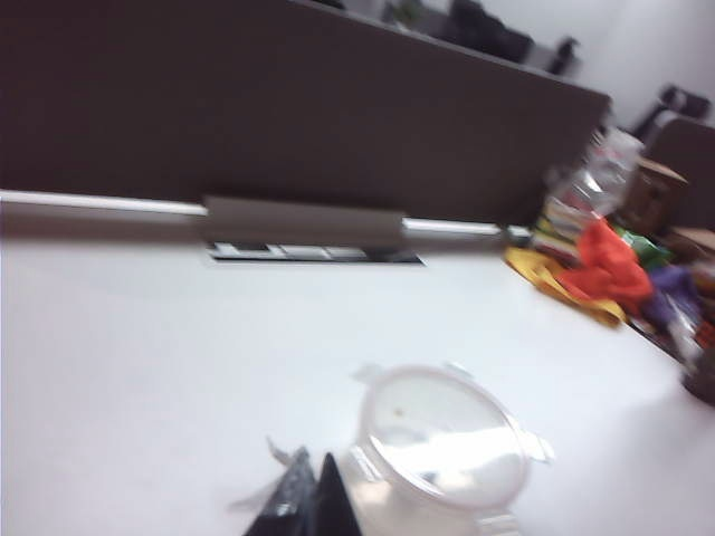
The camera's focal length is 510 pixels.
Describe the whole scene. A blurry view across a white tabletop shows a clear container with a rounded, clipped lid close to the gripper. A dark partition runs along the back, and a pile of brightly colored soft items sits on the right.
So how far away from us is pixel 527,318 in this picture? Around 86.0cm.
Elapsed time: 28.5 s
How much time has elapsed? 28.5 s
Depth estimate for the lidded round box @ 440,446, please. Around 45.4cm.
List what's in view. Clear lidded container, white table, dark partition, colorful cloths or bags, clear plastic bottle-like item, gripper tips
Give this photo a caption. A clear lidded container sits on a white desk in front of a gripper.
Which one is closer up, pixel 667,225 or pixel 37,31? Pixel 37,31.
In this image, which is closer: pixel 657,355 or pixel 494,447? Pixel 494,447.
